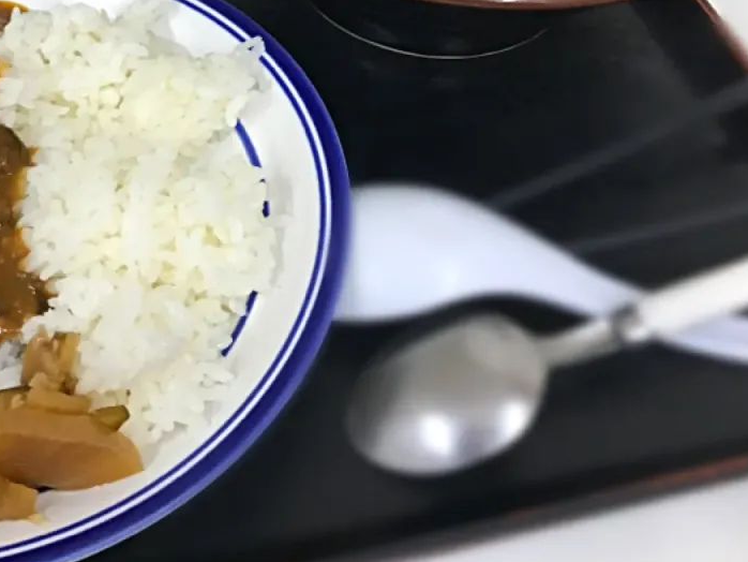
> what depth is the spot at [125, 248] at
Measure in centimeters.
45.7 centimeters
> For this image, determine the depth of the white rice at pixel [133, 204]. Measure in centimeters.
46.1 centimeters
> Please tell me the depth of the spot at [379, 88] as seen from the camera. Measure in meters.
0.500 meters
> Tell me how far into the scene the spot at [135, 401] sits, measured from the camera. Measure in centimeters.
41.9 centimeters
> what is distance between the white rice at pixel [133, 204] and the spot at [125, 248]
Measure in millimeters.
14 millimeters
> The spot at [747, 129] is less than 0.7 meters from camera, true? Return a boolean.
True
